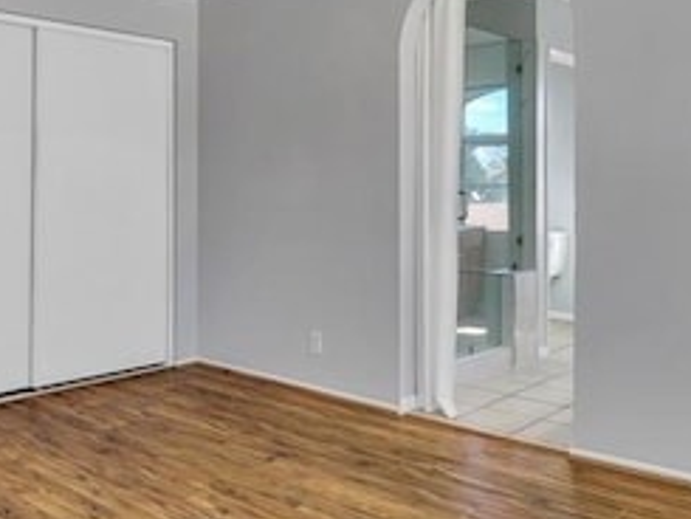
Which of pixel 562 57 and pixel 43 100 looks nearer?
pixel 43 100

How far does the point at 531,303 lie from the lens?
5.55 metres

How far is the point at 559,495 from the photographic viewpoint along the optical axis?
312 cm

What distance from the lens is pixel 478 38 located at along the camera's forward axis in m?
5.73

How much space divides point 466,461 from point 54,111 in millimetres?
2805

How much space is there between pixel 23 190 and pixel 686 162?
316 centimetres

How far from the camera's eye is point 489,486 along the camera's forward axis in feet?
10.4

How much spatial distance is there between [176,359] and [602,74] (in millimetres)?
2978

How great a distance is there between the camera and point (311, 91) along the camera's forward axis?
4.40 m

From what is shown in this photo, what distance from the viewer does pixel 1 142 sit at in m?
4.00

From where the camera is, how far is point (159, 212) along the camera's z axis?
4.82 m

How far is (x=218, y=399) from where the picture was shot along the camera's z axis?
4266mm

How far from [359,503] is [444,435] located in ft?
3.08

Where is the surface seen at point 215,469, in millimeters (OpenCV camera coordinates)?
(-551, 860, 3226)

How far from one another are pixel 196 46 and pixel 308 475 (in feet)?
9.63

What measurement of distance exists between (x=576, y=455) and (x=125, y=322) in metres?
2.61

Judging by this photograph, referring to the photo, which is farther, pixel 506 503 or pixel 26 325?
pixel 26 325

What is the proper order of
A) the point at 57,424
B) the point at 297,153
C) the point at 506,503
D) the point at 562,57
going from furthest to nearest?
the point at 562,57 > the point at 297,153 > the point at 57,424 > the point at 506,503

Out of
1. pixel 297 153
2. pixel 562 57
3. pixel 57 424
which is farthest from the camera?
pixel 562 57

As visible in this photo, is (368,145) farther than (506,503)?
Yes

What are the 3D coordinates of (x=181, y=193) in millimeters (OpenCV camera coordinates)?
(-1063, -421, 4938)

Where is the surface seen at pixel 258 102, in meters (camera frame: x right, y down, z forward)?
(-0.55, -0.93, 4.66)

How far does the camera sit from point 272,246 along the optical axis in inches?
182
